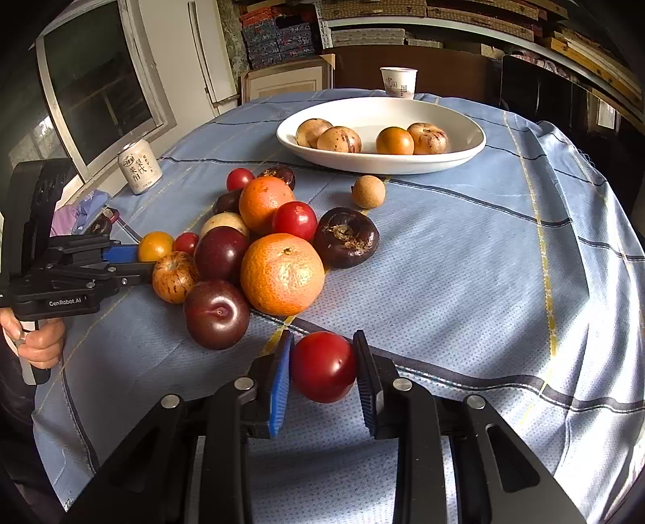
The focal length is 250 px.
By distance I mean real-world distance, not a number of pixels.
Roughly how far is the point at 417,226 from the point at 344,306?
0.09m

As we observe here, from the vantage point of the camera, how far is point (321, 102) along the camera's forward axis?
469mm

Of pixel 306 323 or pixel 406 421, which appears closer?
pixel 406 421

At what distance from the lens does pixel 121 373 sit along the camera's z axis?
0.12m

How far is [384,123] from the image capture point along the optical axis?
315 mm

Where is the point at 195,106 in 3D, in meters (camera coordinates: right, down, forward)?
(-0.776, -1.015, 1.093)

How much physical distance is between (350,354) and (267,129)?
0.42 meters

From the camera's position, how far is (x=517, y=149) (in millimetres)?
257

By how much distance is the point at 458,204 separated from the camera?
0.620 ft

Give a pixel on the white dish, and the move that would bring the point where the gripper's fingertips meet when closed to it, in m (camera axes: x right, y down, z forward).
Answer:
(463, 155), offset (0.123, -0.143, 0.049)

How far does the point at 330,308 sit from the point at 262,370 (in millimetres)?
67

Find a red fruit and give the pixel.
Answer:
(323, 366)

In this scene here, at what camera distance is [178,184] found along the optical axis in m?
0.30

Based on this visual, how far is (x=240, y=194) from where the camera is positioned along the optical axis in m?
0.19

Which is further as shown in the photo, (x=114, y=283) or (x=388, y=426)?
(x=114, y=283)

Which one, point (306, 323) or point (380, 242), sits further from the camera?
point (380, 242)

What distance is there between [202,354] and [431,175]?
25.1cm

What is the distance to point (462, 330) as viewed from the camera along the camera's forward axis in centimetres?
12.3

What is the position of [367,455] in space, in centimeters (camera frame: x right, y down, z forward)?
(1.9, 8.1, 8.9)
